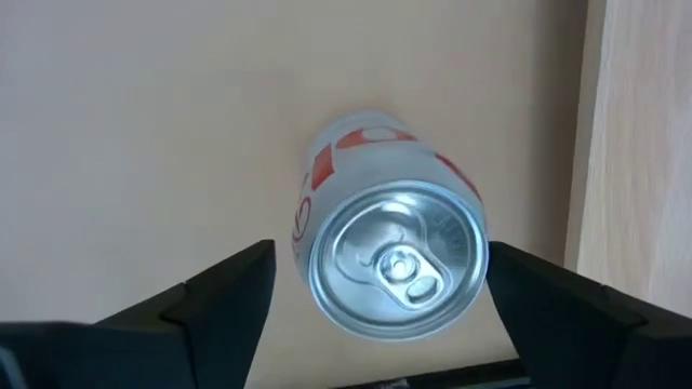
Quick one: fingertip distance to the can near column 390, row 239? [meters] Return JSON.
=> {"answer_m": 0.008}
